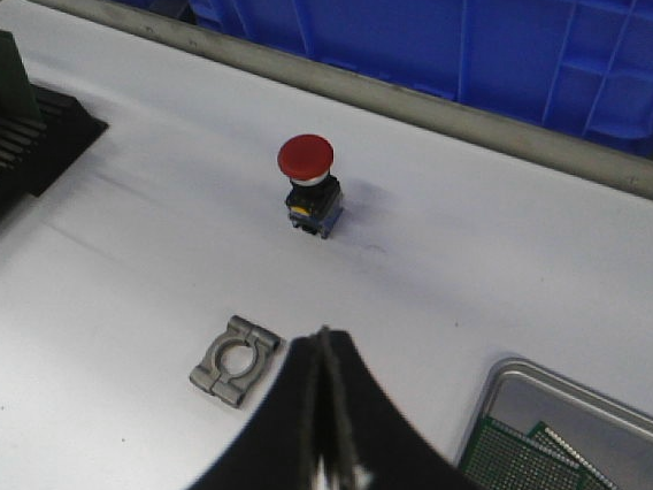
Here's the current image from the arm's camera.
Give the 3D distance separating the spot at <269, 448> and the spot at <141, 293>. In inches, please. Roughly is fine. Format: JSON
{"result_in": 15}
Can you tell how far the spot at <269, 448> is from the camera? In inches, please. Roughly is fine. Format: JSON
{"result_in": 3}
What's the distance from my viewpoint to the spot at <447, 479>? In inches, please. Roughly is fine. Format: JSON
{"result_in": 3}
Say how far the spot at <645, 128> is from the spot at <74, 419>. In inches, please. Roughly is fine. Format: JSON
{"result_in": 17}
distance camera the spot at <617, 53>
In inches, please. Roughly is fine. Format: JSON
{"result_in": 13}
From this vantage point, how far off is the spot at <14, 250>? In inches, please. Roughly is fine. Format: JSON
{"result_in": 18}
Between the spot at <447, 479> and the spot at <617, 53>, what's the distance? In inches, please. Roughly is fine. Format: JSON
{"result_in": 14}
What's the camera depth reading for the spot at <141, 293>? In inches, please. Roughly is fine. Format: JSON
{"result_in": 17}
